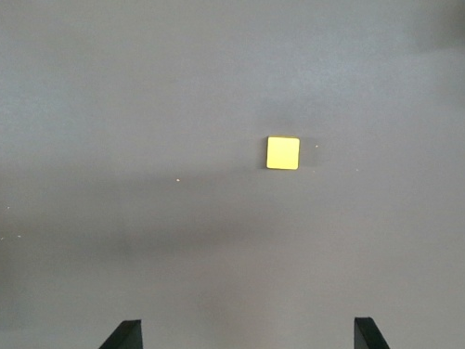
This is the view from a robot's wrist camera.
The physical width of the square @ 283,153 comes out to 5.4 centimeters.
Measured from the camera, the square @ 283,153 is 57.0 centimeters away.
